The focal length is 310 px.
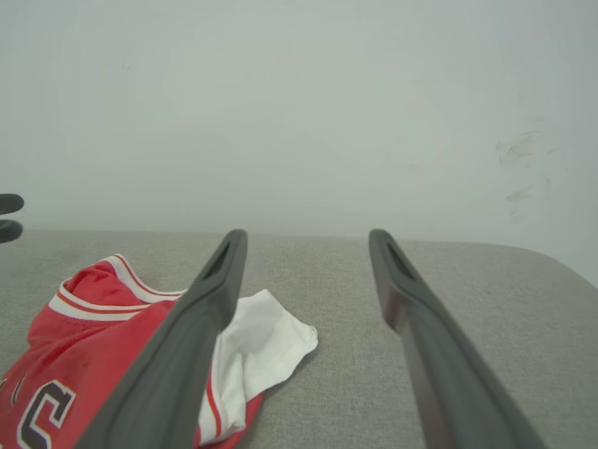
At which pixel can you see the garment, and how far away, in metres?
[87, 324], 0.247 metres

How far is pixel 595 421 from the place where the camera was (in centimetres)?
20.5

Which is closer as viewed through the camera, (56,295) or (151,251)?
(56,295)

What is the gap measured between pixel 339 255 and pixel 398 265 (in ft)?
1.072

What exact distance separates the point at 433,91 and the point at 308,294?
429 millimetres

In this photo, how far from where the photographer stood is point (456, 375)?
0.061 m

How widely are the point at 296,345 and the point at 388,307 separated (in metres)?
0.187

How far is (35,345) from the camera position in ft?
0.725

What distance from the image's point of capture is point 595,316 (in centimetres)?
30.6

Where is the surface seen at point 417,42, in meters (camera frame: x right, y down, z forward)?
(0.197, -0.305, 0.493)

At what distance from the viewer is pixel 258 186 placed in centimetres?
62.6

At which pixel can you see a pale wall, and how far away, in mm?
[305, 93], 544 mm

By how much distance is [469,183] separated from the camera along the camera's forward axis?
1.899 ft

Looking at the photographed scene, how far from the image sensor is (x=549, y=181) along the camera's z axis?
0.561m

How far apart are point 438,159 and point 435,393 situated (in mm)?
583

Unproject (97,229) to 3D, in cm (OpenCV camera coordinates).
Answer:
(-47.5, 1.2, 71.2)

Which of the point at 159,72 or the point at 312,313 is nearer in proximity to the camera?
the point at 312,313

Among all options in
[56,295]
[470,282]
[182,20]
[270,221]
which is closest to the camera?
[56,295]

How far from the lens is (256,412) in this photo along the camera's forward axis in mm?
214
